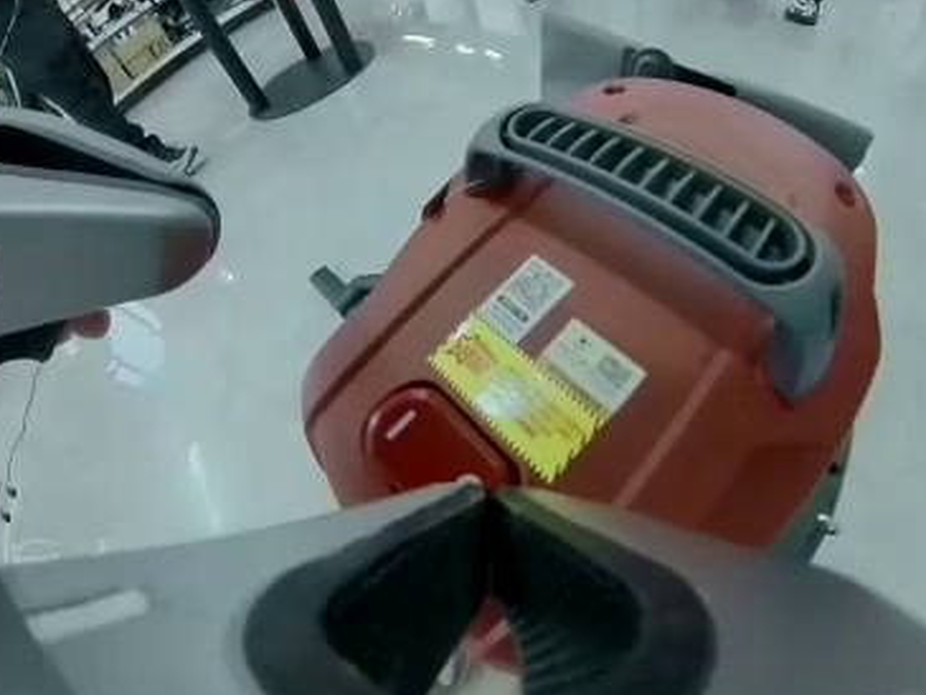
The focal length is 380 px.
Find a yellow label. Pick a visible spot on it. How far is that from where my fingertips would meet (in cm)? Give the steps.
Where the fingertips would meet: at (469, 477), depth ≈ 10.7 cm
Yellow label: at (508, 391), depth ≈ 12.2 cm
Forward = object depth - fingertip depth = 12.2 - 10.7 = 1.5 cm
Right of the fingertips ≈ 1.2 cm
Down from the fingertips ≈ -2.2 cm
Straight-line distance = √(forward² + right² + down²) = √(1.5² + 1.2² + (-2.2)²) = 2.9 cm
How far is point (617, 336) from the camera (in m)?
0.120
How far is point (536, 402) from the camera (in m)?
0.118
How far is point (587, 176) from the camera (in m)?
0.104
